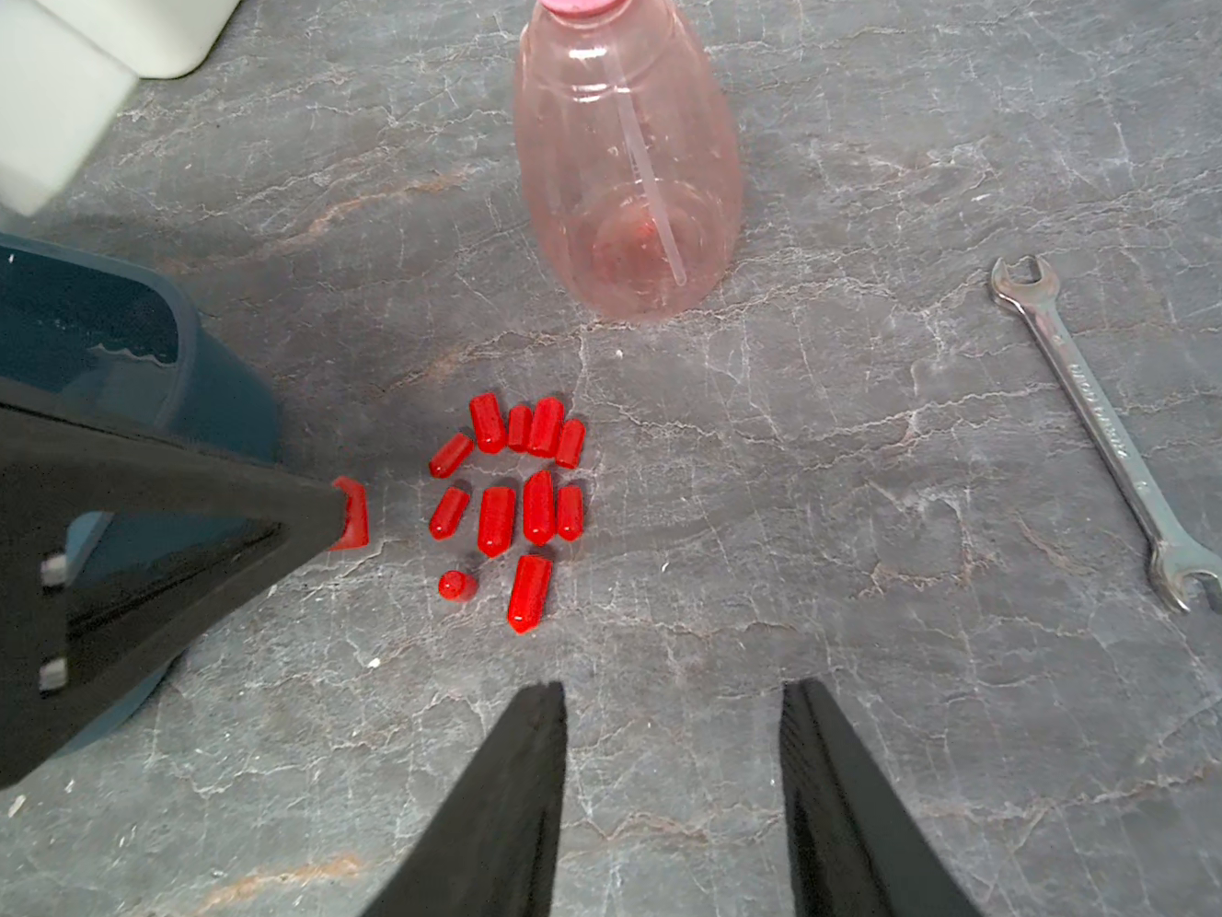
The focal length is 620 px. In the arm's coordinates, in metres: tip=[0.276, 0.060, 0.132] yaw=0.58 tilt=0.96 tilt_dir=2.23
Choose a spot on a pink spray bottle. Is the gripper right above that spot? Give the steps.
Pink spray bottle: pixel (619, 103)
Going straight down, the gripper lands at: (712, 733)
Gap right in the picture: about -0.020 m
Gap up in the picture: about 0.159 m
Picture right, in the arm's axes = (cos(yaw), sin(yaw)) = (cos(0.58), sin(0.58)) = (0.836, 0.548)
Picture up, in the arm's axes = (-sin(yaw), cos(yaw)) = (-0.548, 0.836)
Move = gap right * picture right + gap up * picture up = -0.020 * (0.836, 0.548) + 0.159 * (-0.548, 0.836) = (-0.104, 0.122) m
New position = tip + move = (0.276, 0.060) + (-0.104, 0.122) = (0.172, 0.182) m
Distance to move = sqrt((-0.104)^2 + 0.122^2) = 0.160 m
Lined up (within 0.02 m)? 0.160 >= 0.02, so no
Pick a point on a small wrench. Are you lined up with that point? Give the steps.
Small wrench: pixel (1183, 563)
Going straight down, the gripper lands at: (712, 733)
Gap right in the picture: about 0.158 m
Gap up in the picture: about 0.048 m
Picture right, in the arm's axes = (cos(yaw), sin(yaw)) = (cos(0.58), sin(0.58)) = (0.836, 0.548)
Picture up, in the arm's axes = (-sin(yaw), cos(yaw)) = (-0.548, 0.836)
Move = gap right * picture right + gap up * picture up = 0.158 * (0.836, 0.548) + 0.048 * (-0.548, 0.836) = (0.106, 0.127) m
New position = tip + move = (0.276, 0.060) + (0.106, 0.127) = (0.382, 0.187) m
Distance to move = sqrt(0.106^2 + 0.127^2) = 0.165 m
Lined up (within 0.02 m)? 0.165 >= 0.02, so no
